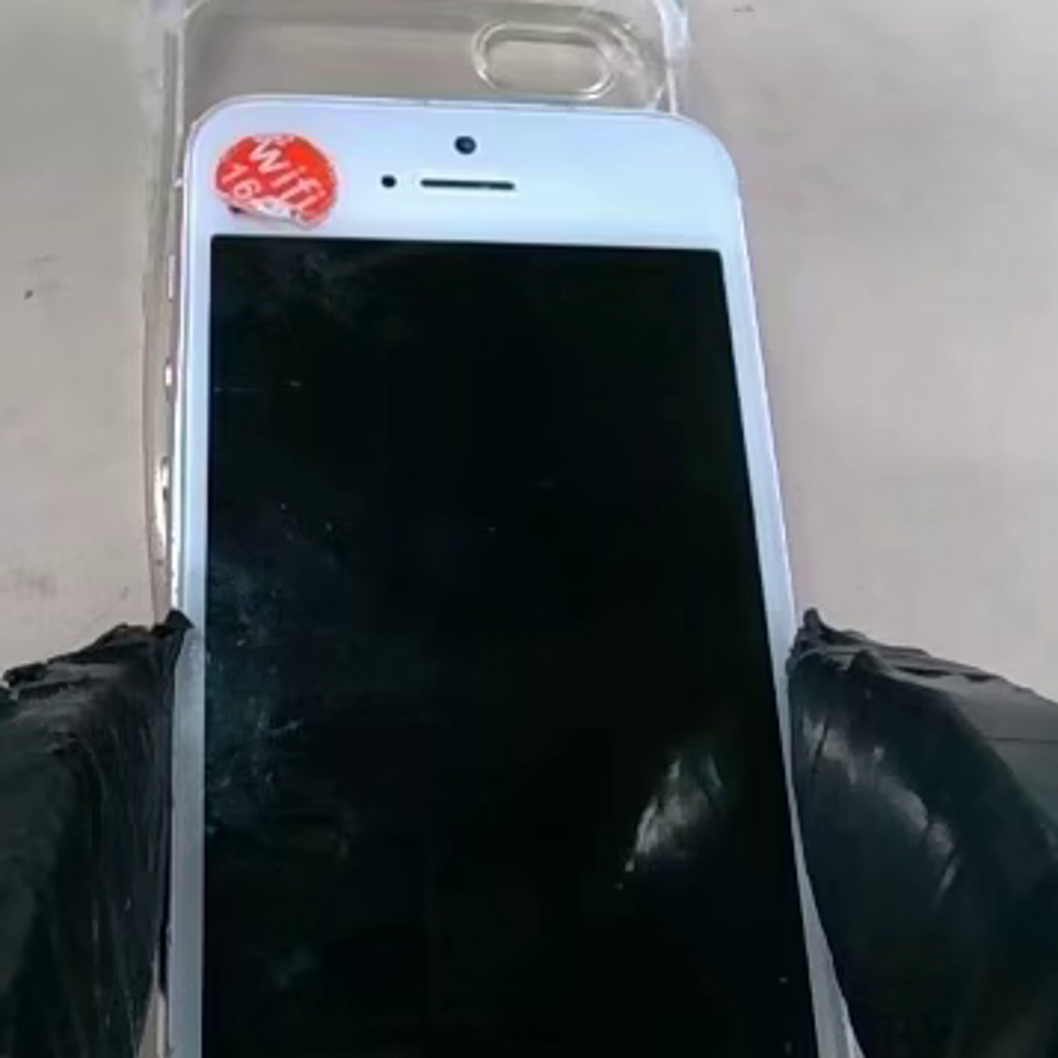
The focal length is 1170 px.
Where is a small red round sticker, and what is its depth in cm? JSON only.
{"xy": [274, 173], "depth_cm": 11.8}
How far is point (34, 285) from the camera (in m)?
0.12
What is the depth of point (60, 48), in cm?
12.6
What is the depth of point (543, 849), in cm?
9.5
